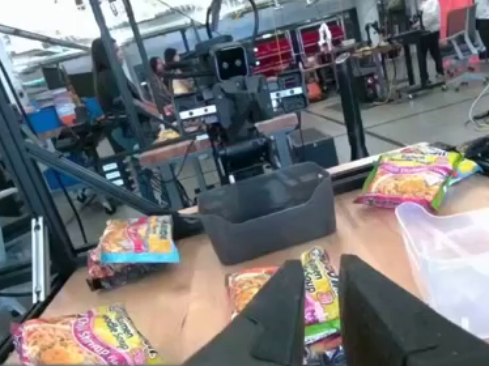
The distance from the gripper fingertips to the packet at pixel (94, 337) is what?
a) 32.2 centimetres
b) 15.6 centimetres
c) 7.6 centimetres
a
